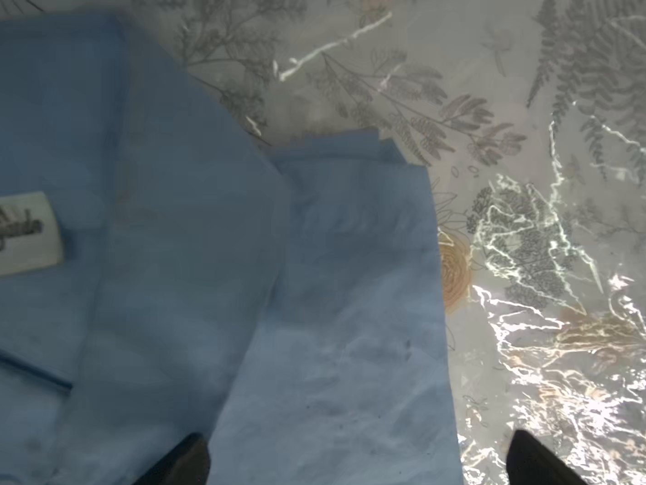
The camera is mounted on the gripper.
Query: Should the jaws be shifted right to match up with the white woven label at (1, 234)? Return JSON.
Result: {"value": false}
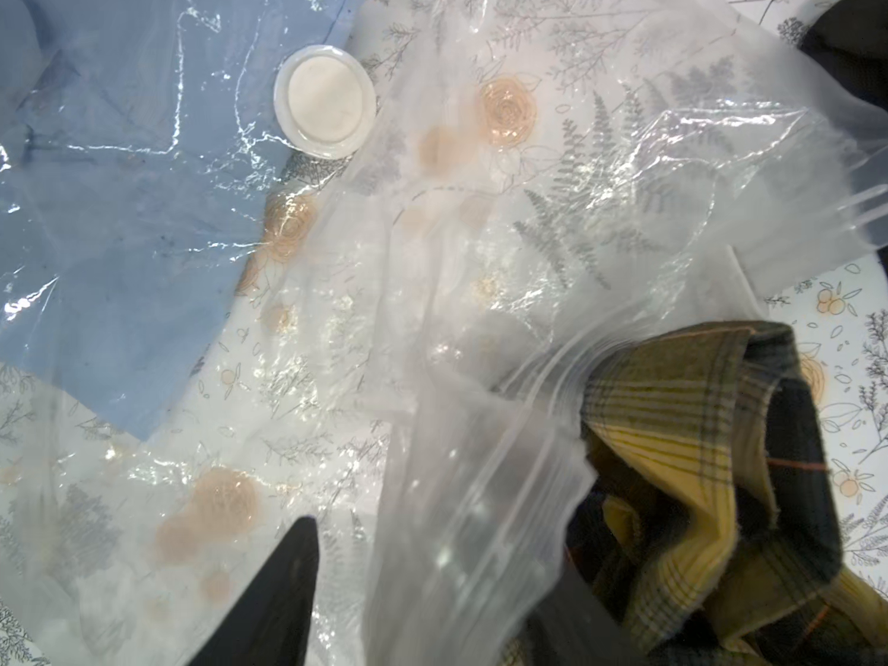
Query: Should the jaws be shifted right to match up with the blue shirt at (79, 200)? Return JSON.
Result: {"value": false}
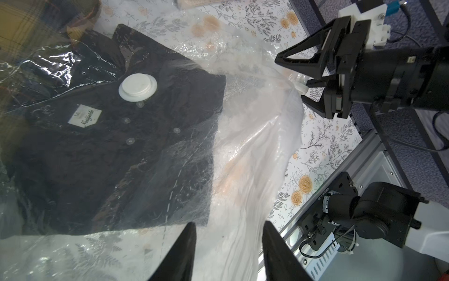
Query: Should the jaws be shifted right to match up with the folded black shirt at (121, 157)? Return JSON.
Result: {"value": false}
